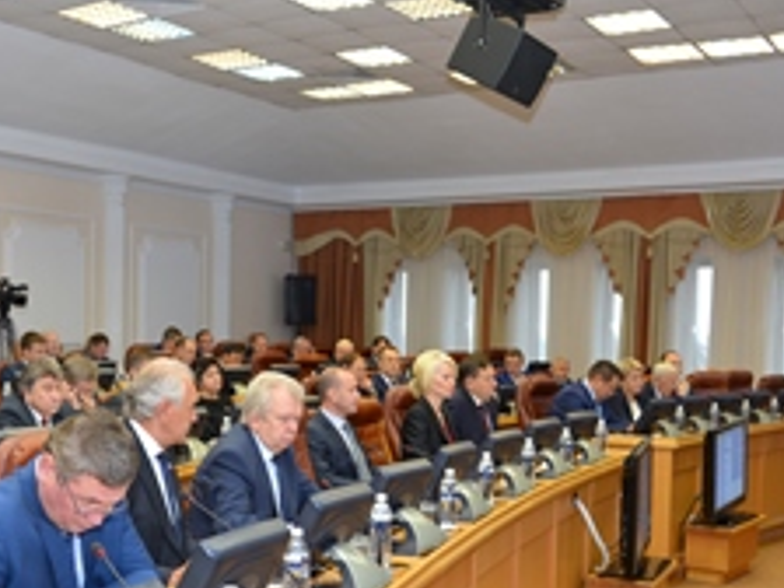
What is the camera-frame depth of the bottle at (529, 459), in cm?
491.6
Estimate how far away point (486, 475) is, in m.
4.567
